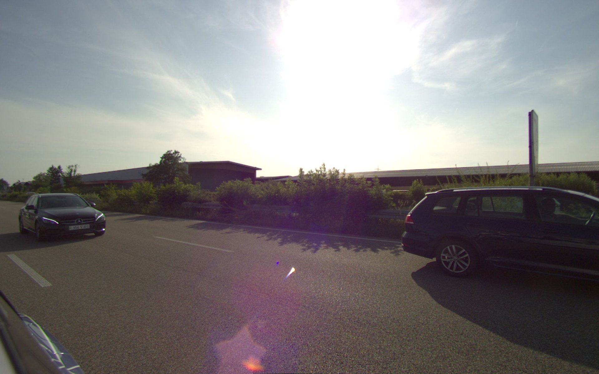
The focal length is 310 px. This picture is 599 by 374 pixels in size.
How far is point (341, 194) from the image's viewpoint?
1135 cm

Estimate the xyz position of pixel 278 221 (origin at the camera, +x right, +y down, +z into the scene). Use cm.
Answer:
(-70, 146, 1329)

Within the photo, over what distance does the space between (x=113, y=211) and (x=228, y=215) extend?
13598 millimetres

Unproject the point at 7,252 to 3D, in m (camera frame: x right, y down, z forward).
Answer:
(-7.26, 1.64, 7.87)

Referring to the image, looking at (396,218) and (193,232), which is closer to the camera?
(396,218)

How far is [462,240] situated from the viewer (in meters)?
5.00

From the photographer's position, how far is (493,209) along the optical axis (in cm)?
486

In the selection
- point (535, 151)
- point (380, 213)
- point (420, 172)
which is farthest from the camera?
point (420, 172)

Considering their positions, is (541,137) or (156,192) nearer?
(541,137)

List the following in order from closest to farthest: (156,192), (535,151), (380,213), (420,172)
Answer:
(380,213), (535,151), (156,192), (420,172)

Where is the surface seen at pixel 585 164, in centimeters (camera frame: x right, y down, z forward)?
(5001, -365, 5350)

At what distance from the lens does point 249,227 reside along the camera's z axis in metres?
12.5

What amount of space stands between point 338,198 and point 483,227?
6.49 metres

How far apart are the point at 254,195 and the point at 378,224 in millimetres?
9282

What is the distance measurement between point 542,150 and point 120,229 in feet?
47.6

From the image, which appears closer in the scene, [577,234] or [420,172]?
[577,234]

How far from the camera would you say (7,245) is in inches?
355

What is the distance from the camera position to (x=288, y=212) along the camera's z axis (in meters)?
13.1

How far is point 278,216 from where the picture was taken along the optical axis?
12.4 meters

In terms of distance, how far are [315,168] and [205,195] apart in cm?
878

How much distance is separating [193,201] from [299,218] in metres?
7.89

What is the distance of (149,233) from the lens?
11.1 m

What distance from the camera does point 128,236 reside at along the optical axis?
34.3 ft
